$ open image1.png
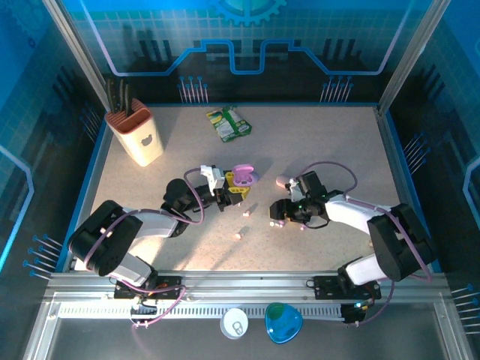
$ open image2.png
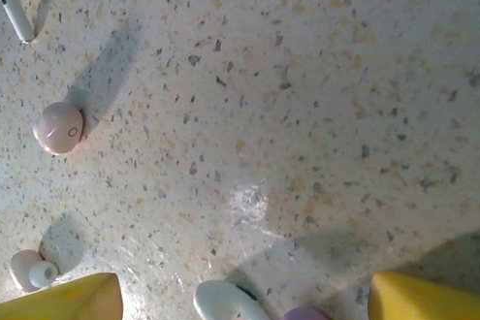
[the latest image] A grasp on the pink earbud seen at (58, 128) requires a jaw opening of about 0.6 in.
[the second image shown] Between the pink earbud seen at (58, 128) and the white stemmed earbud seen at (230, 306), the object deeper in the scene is the pink earbud.
